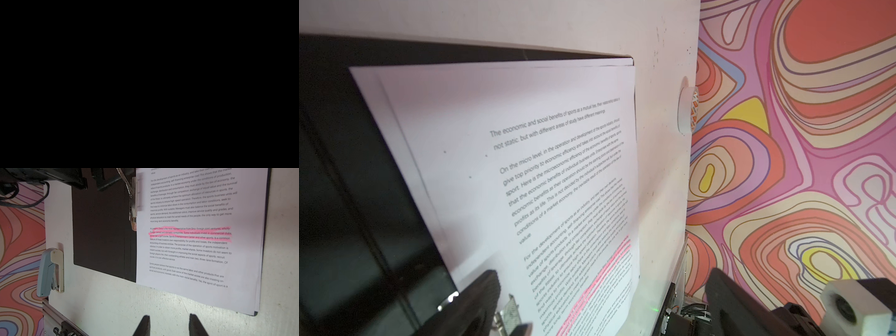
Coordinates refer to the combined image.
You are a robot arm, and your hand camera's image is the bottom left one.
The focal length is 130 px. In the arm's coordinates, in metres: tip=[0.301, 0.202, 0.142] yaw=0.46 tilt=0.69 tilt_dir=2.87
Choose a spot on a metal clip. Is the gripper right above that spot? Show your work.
Metal clip: at (132, 192)
Spot straight below the gripper: (210, 279)
Error right in the image ≈ -0.157 m
Error up in the image ≈ 0.152 m
Image right, in the arm's axes = (cos(yaw), sin(yaw)) = (cos(0.46), sin(0.46)) = (0.896, 0.444)
Image up, in the arm's axes = (-sin(yaw), cos(yaw)) = (-0.444, 0.896)
Move = error right × image right + error up × image up = -0.157 × (0.896, 0.444) + 0.152 × (-0.444, 0.896) = (-0.208, 0.066) m
Goal = tip + move = (0.301, 0.202) + (-0.208, 0.066) = (0.093, 0.268) m
Length of the move = √((-0.208)² + 0.066²) = 0.218 m
Lined up (within 0.02 m)? 0.218 ≥ 0.02, so no
